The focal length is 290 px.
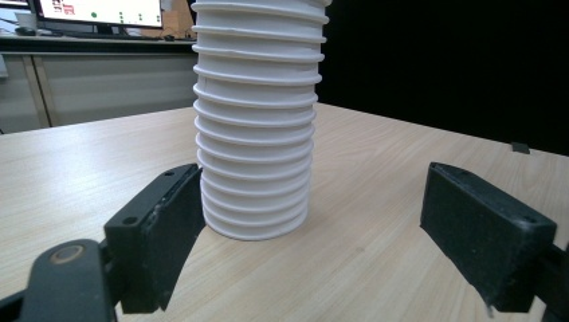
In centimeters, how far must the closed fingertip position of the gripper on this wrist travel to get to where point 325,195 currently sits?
16.6

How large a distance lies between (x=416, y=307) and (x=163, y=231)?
15.3 centimetres

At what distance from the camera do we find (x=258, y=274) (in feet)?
0.586

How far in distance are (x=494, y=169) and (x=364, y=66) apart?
45.0cm

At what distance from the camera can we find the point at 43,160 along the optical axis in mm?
309

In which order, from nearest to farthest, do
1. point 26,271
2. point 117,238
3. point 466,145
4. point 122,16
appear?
point 117,238 → point 26,271 → point 466,145 → point 122,16

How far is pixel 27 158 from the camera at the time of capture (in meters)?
0.311

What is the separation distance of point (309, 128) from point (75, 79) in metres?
1.542

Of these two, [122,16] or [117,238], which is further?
[122,16]

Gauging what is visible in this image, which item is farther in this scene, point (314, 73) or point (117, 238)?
point (314, 73)

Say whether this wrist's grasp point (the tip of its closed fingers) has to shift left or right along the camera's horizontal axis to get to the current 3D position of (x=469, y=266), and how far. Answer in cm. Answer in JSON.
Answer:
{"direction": "right", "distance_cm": 4.1}

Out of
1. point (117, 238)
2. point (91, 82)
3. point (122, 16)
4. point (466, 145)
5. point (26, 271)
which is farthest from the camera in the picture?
point (122, 16)

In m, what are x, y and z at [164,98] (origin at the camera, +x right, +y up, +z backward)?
(-0.691, 0.360, -1.669)

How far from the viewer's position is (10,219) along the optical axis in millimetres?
213

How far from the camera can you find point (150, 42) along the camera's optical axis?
152.6 cm

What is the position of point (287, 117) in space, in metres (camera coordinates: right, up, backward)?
(0.002, 0.028, -0.184)

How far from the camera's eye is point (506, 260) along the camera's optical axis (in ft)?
0.219

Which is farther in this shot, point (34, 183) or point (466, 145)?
point (466, 145)

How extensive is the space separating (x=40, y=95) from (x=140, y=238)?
1.616 meters

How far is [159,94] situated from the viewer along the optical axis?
164.1 cm

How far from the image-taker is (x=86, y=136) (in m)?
0.387

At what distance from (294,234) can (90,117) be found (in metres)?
1.565

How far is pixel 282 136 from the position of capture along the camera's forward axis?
0.612ft

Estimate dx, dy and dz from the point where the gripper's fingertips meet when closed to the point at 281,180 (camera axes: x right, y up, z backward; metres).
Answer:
(-0.012, -0.006, -0.085)

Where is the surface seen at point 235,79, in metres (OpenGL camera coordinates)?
(-0.028, 0.047, -0.167)

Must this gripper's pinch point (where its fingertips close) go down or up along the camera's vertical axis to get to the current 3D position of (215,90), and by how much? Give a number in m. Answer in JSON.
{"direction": "up", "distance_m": 0.050}

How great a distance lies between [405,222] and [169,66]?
1693mm
